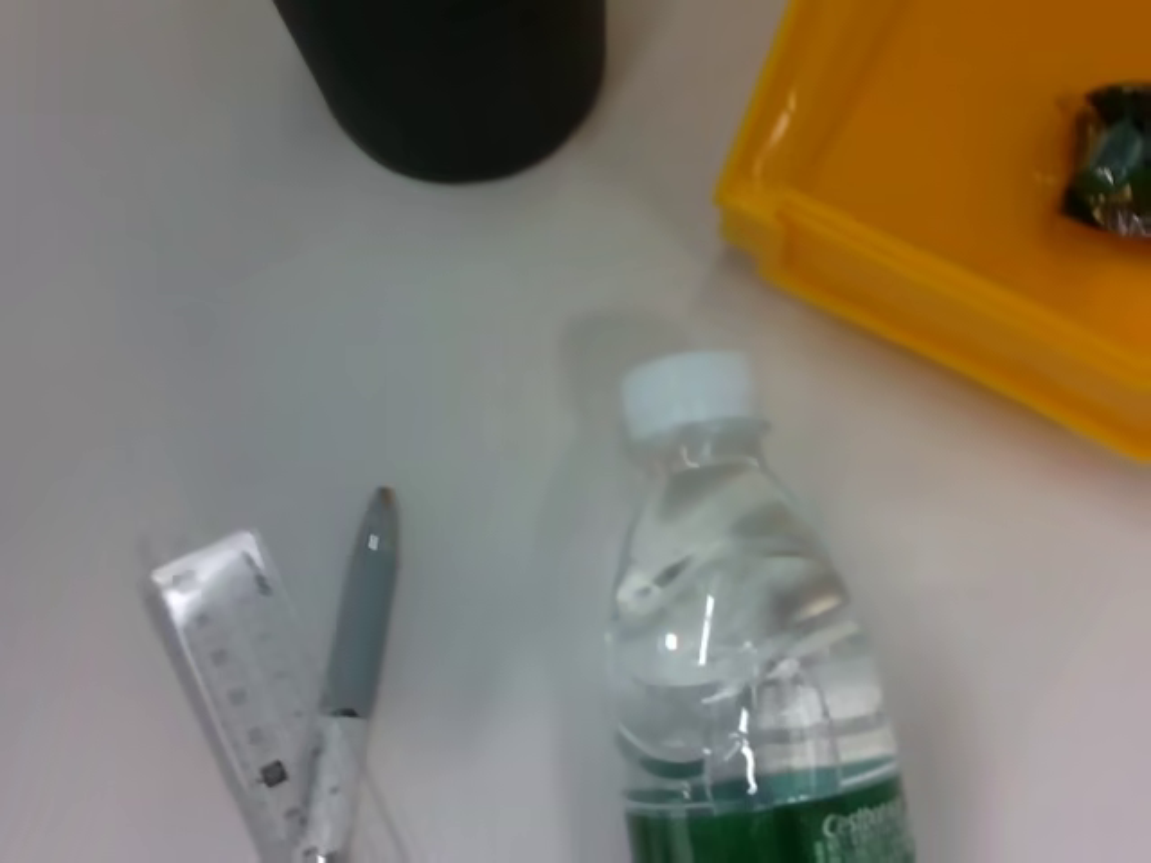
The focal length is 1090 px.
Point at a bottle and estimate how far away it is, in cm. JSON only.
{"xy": [752, 732], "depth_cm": 20.7}
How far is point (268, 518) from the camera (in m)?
0.28
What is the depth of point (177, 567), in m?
0.27
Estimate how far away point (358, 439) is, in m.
0.28
